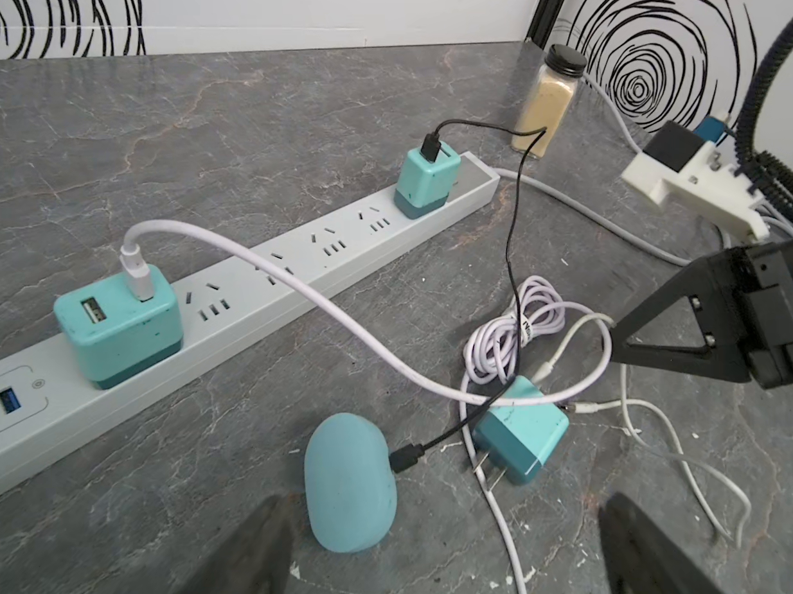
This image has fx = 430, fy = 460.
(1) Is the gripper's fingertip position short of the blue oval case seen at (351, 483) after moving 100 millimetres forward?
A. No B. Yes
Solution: A. No
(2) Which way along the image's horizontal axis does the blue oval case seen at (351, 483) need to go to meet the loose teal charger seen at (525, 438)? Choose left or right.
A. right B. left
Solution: A. right
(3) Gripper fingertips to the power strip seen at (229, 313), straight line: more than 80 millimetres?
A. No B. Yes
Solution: B. Yes
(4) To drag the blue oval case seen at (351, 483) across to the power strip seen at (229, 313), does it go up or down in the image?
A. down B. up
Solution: B. up
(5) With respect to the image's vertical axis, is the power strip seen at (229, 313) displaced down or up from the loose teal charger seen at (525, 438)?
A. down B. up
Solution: B. up
